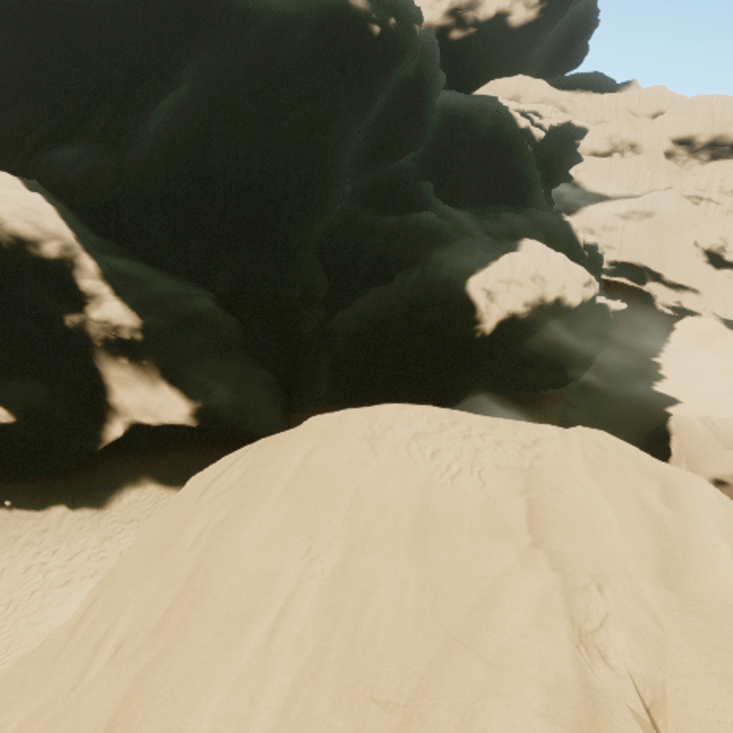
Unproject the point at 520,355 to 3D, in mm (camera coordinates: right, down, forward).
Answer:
(9222, -829, 30710)

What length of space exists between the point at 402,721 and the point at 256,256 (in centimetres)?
3019

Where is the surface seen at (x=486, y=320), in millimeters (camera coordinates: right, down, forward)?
(6524, -2646, 27783)

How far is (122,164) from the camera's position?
3045cm

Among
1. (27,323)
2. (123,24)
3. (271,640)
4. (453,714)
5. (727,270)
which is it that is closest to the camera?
(453,714)

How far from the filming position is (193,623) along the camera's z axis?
685 centimetres

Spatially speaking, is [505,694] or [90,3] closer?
[505,694]

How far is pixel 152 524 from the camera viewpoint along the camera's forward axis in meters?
9.79

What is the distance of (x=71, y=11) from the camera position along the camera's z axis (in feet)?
104

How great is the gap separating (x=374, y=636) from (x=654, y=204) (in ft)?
237

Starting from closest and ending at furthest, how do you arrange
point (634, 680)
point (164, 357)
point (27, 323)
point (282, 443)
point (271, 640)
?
point (634, 680) → point (271, 640) → point (282, 443) → point (27, 323) → point (164, 357)

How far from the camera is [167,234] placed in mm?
30153

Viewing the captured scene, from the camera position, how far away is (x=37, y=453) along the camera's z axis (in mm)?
21322

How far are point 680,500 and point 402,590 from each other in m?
4.35

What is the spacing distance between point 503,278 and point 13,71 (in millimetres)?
33360

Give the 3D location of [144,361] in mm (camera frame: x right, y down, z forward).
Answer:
(-10795, -333, 24187)

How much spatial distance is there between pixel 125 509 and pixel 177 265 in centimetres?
1485

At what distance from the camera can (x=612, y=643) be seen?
15.9 feet

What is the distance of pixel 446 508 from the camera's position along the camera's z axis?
7.87 m

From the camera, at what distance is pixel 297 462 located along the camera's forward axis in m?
9.44

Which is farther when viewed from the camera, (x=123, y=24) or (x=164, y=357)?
(x=123, y=24)

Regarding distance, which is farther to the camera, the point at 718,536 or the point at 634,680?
the point at 718,536

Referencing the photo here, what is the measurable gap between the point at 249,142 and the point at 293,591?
2801 centimetres
